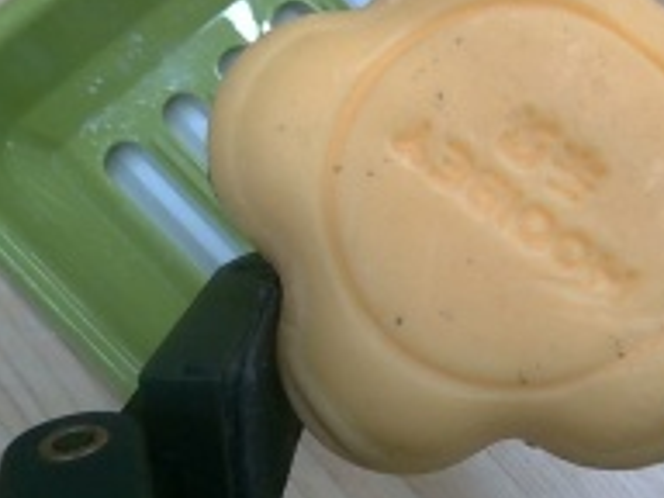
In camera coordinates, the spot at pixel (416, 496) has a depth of 17.6 centimeters.
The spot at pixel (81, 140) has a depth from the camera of 18.1 centimeters.
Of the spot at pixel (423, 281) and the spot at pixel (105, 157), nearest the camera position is the spot at pixel (423, 281).
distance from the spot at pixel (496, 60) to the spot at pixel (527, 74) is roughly 0.3 centimeters
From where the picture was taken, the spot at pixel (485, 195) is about 6.8 centimeters away.
